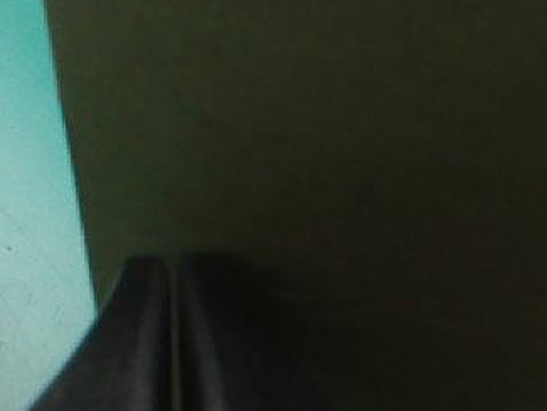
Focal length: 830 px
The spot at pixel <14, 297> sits 56.2 cm from the camera.
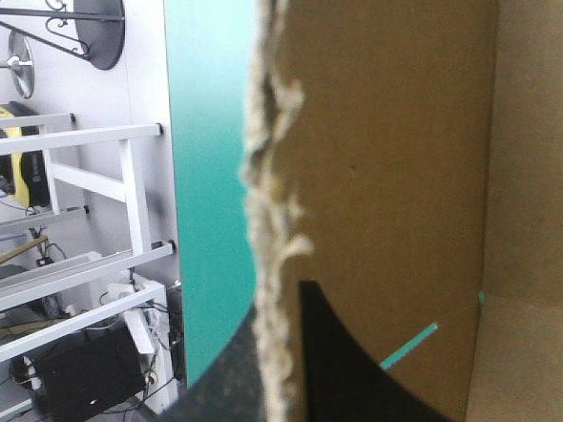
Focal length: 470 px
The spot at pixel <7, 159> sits 305.6 cm from the camera.
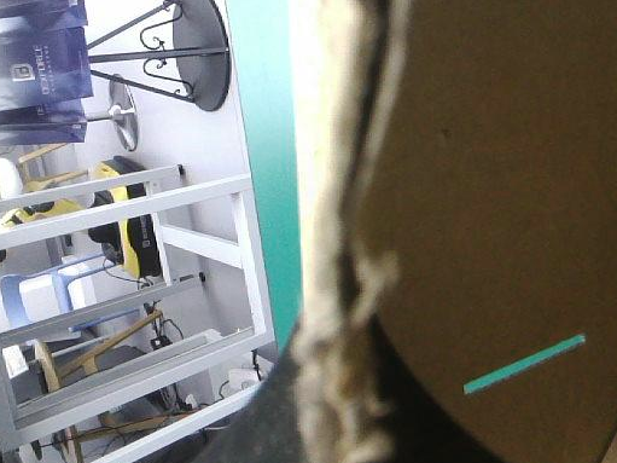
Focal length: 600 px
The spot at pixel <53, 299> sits 376.0 cm from the camera.
